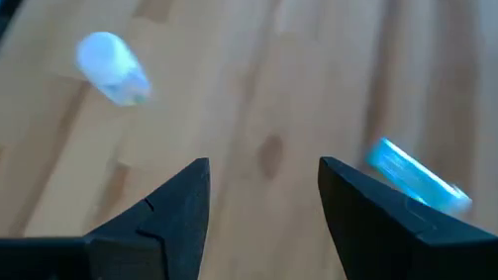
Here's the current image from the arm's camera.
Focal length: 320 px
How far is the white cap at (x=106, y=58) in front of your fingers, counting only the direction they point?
10.7 cm
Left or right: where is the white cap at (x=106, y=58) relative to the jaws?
left
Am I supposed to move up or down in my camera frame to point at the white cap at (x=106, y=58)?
up
